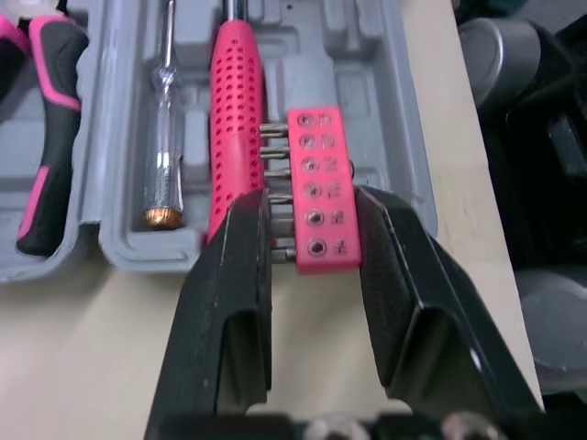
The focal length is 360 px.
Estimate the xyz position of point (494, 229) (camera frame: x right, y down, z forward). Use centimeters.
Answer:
(9.0, 0.4, 15.8)

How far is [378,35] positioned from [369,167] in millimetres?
70

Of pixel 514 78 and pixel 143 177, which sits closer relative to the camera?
pixel 143 177

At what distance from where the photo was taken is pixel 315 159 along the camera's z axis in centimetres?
9.7

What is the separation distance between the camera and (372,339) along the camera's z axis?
7.6cm

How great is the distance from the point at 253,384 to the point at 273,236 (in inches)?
1.40

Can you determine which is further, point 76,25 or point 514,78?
point 514,78

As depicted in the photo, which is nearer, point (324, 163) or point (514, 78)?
point (324, 163)

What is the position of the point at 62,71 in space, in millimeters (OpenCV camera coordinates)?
(-91, -59, 139)

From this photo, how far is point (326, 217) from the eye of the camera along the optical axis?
0.089 metres

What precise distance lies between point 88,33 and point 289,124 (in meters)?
0.104

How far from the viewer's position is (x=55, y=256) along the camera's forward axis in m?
0.121

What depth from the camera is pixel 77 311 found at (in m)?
0.135

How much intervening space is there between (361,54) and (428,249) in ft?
0.455

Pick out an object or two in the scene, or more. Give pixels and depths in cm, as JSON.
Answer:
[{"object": "pink bit holder", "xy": [315, 173], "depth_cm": 9.5}]

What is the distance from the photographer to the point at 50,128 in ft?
0.442

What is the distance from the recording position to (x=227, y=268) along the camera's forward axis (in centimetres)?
6.4

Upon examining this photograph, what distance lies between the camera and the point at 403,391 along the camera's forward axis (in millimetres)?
69
